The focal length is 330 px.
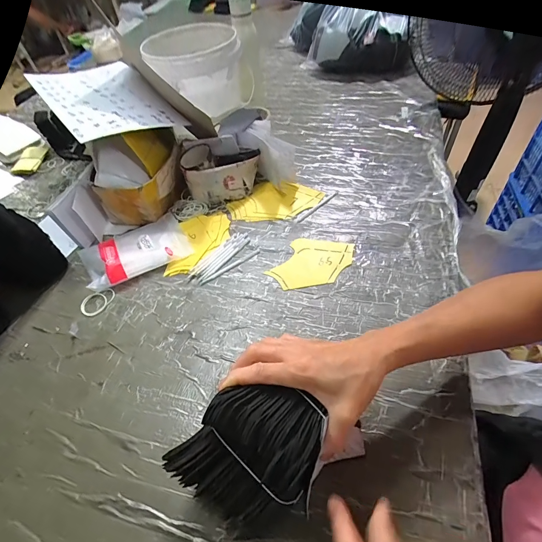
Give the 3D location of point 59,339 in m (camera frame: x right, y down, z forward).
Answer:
(-0.310, 0.101, 0.486)

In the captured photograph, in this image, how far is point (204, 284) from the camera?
0.529 meters

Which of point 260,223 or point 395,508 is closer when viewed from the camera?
point 395,508

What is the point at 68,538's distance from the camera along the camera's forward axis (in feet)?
1.091

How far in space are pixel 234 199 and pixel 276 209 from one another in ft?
0.295

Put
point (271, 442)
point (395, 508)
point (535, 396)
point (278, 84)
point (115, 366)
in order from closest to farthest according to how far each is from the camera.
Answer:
point (271, 442) → point (395, 508) → point (115, 366) → point (535, 396) → point (278, 84)

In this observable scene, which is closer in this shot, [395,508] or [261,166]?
[395,508]

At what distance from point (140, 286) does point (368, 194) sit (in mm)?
438

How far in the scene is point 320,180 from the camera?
66.6 centimetres

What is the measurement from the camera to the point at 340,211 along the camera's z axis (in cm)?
60.0

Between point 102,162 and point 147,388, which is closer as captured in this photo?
point 147,388

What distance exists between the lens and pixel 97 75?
67.7 cm

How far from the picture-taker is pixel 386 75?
89.7 cm

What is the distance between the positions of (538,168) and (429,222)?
0.931 metres

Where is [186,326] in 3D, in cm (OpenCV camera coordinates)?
(-12.3, 8.1, 48.2)

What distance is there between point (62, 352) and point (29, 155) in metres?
0.572

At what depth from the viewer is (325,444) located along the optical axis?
0.298 metres

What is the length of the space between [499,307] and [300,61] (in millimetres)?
983

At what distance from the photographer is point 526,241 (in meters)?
0.843

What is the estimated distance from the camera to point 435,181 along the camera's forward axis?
619 millimetres

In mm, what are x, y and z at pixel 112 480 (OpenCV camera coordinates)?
(-172, 229, 362)

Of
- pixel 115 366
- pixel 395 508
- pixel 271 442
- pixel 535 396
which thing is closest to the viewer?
pixel 271 442

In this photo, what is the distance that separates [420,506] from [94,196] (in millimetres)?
647
